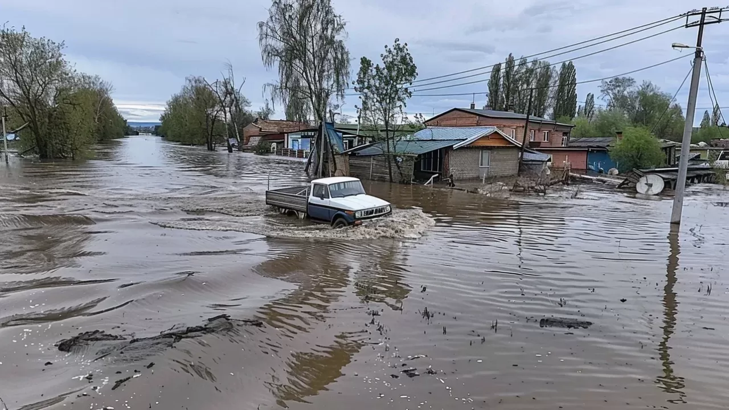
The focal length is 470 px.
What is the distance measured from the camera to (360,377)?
18.2 ft

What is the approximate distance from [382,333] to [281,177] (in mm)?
29882

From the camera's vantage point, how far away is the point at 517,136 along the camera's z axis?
1911 inches

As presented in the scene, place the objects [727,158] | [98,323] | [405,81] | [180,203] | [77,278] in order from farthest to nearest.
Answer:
[727,158] > [405,81] > [180,203] > [77,278] > [98,323]

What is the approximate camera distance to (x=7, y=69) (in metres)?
40.0

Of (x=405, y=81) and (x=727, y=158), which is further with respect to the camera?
(x=727, y=158)

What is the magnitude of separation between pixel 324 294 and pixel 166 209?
12623mm

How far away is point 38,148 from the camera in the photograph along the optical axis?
4428cm

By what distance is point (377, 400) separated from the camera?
5.04 meters

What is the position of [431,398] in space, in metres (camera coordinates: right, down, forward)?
(0.73, 2.10, 5.07)

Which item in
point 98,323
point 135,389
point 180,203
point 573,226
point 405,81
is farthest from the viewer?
point 405,81

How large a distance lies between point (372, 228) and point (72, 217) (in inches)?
411

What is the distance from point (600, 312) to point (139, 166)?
4097cm

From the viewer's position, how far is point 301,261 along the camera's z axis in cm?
1105

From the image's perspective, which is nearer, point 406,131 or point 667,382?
point 667,382

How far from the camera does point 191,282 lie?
8.94 meters

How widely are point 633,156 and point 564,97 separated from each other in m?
40.0

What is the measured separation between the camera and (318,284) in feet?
30.2

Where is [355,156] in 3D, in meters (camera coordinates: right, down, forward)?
(-0.67, -3.67, 35.72)

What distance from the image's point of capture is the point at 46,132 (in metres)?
44.1

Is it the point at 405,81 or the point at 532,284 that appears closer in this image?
the point at 532,284

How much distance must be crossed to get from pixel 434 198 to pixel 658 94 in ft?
206

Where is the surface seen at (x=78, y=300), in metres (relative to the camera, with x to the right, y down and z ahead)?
(-4.76, 1.59, 7.80)
